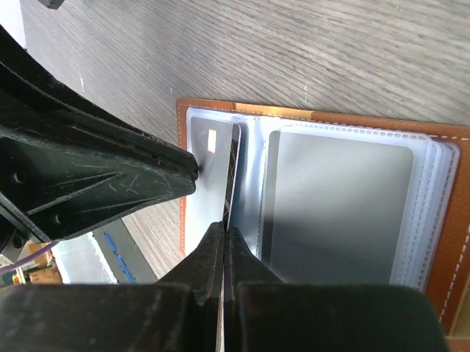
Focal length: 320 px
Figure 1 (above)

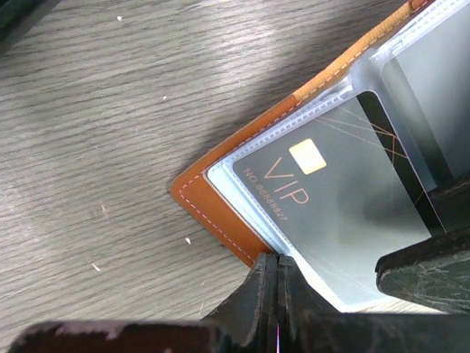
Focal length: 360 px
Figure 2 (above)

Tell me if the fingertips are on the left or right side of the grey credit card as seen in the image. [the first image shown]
Left.
